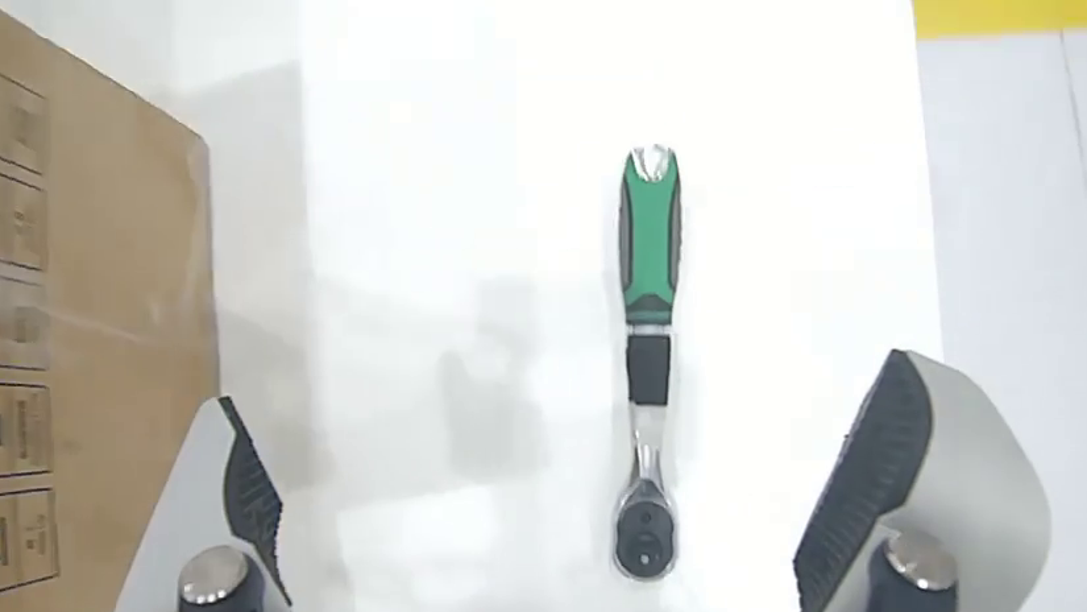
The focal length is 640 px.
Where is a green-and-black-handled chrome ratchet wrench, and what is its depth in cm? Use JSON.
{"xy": [650, 195], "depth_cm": 29.1}
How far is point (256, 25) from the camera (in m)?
0.35
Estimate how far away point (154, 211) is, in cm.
29.4
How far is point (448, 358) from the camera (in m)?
0.32
